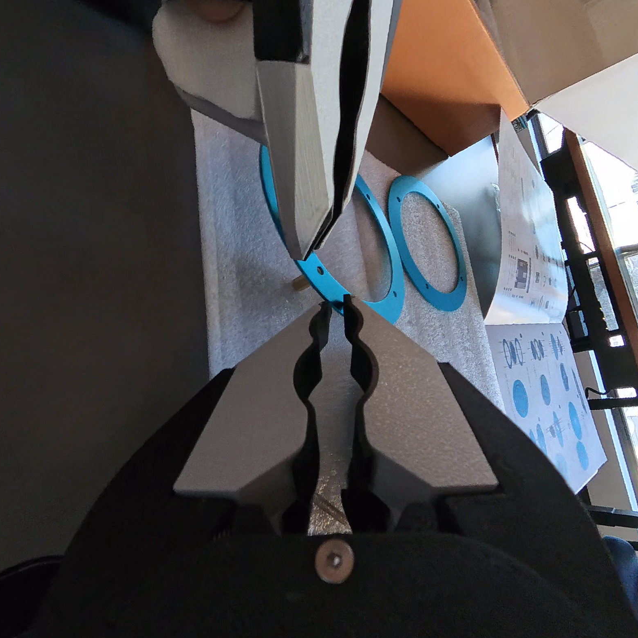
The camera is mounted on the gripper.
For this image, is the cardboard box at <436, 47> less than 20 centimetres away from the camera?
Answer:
No.
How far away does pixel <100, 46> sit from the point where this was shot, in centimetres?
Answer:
About 13.6 centimetres from the camera.
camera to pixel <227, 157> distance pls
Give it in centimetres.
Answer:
15.8 centimetres or so.
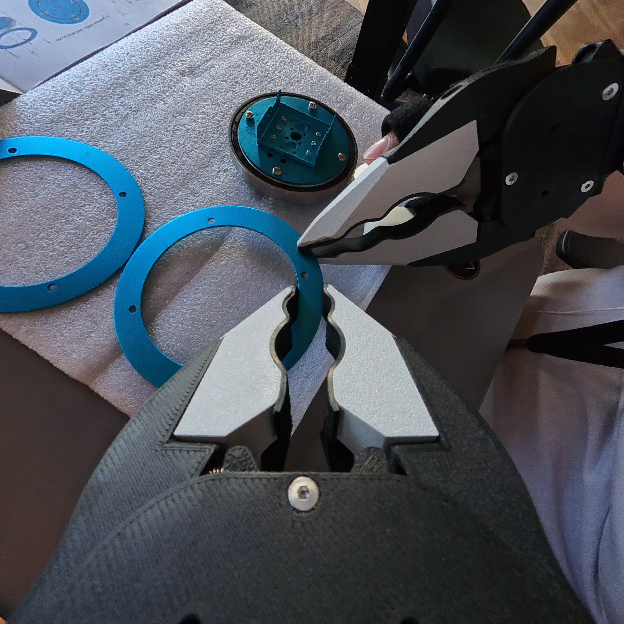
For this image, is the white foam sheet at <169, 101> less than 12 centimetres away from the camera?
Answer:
No.
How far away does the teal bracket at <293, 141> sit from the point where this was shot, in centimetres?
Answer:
About 18.7 centimetres from the camera.
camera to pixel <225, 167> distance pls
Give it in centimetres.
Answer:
19.3 centimetres or so.
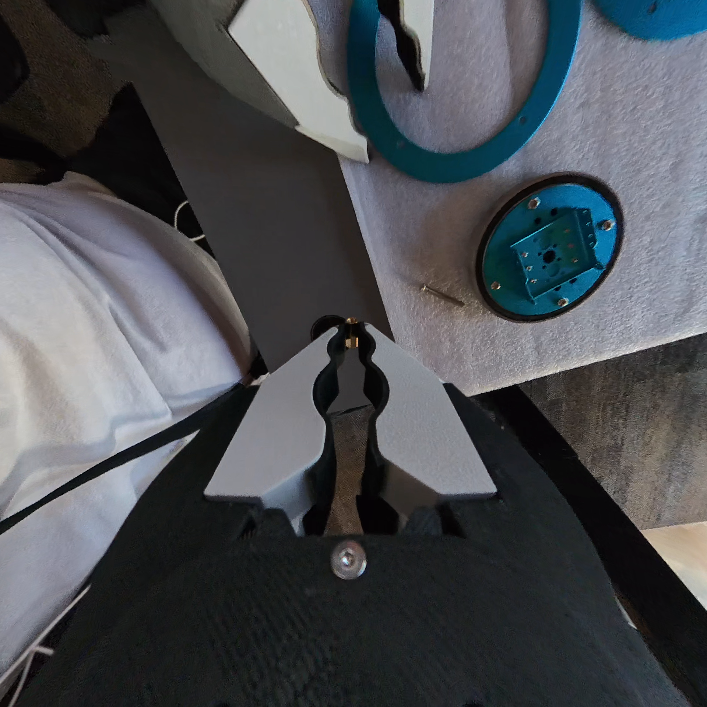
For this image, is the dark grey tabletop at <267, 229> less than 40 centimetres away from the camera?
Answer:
Yes.
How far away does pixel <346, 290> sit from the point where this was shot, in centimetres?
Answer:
About 22.5 centimetres from the camera.
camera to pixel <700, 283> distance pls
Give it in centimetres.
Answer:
21.9 centimetres or so.
